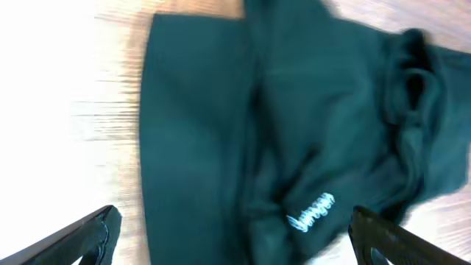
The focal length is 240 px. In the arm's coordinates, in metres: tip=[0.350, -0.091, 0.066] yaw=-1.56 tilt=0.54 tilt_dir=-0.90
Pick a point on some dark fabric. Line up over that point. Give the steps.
Dark fabric: pixel (295, 132)
Where the gripper would land: (188, 169)
Offset right in the image ≈ 0.076 m
Offset up in the image ≈ 0.023 m
Image right, in the arm's axes = (cos(yaw), sin(yaw)) = (cos(-1.56), sin(-1.56)) = (0.011, -1.000)
Image up, in the arm's axes = (-sin(yaw), cos(yaw)) = (1.000, 0.011)
Move = offset right * image right + offset up * image up = 0.076 * (0.011, -1.000) + 0.023 * (1.000, 0.011) = (0.024, -0.076) m
New position = tip + move = (0.350, -0.091) + (0.024, -0.076) = (0.374, -0.167) m
Distance to move = sqrt(0.024^2 + (-0.076)^2) = 0.080 m
Lined up already (within 0.02 m)? 0.080 >= 0.02, so no
